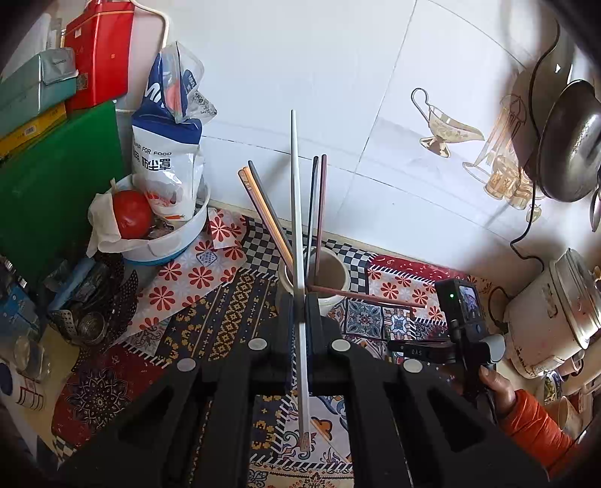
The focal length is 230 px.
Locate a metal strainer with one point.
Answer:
(94,319)

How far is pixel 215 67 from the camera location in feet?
0.79

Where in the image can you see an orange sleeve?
[533,424]

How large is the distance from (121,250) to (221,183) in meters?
0.21

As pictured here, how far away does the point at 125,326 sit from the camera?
0.731 ft

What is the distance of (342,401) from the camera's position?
260mm

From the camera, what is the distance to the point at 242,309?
32.8cm

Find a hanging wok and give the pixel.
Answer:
(571, 150)

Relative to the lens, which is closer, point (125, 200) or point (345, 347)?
point (345, 347)

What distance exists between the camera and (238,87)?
0.26 metres

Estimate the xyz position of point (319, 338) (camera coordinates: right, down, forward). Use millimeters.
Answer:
(7, 37, 82)

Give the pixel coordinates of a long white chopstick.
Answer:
(295, 188)

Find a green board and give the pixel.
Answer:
[49, 180]

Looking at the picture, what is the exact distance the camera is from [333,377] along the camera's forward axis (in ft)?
0.22

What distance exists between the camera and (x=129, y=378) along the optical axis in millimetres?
206

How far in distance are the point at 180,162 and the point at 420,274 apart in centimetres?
46.7

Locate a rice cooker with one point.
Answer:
(552,312)

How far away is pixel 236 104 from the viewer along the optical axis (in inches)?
11.14

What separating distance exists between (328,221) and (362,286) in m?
0.13

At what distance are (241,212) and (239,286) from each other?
13.7cm

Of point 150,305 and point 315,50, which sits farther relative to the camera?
point 150,305

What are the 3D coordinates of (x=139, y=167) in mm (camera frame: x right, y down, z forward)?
(-207, -95, 231)

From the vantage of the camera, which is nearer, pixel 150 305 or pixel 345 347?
pixel 345 347
